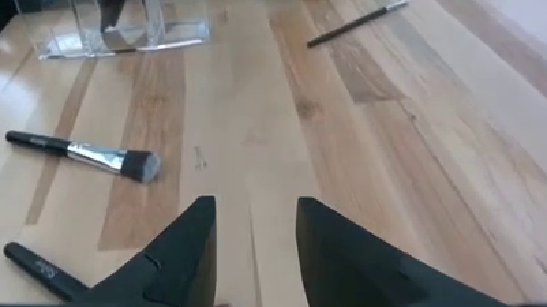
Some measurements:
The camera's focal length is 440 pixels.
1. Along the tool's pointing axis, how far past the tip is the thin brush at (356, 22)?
Something like 351 mm.
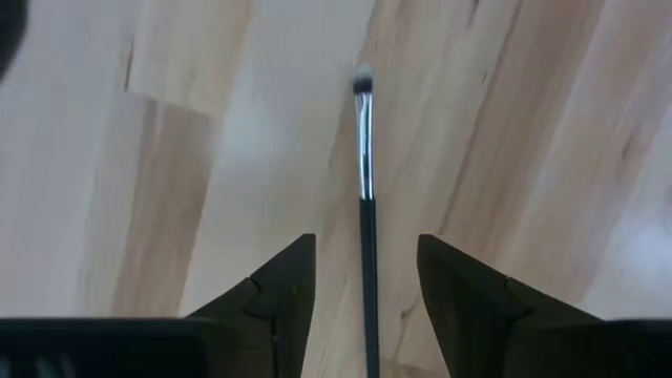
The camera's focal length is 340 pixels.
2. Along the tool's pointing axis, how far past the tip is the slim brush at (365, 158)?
Something like 36 mm.
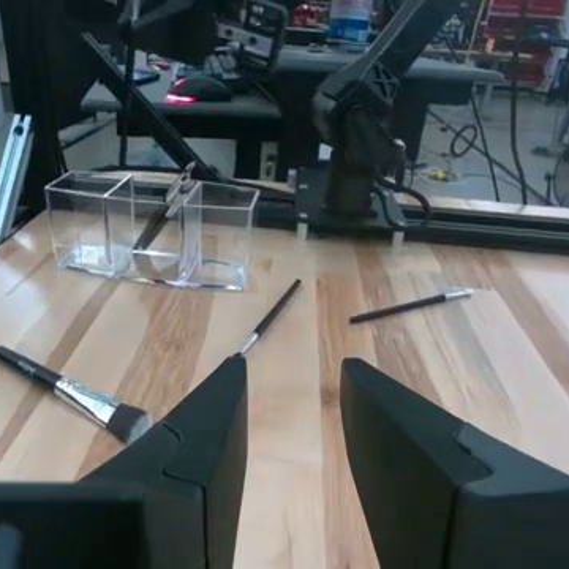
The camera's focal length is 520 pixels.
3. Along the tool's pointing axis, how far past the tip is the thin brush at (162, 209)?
Something like 326 mm.
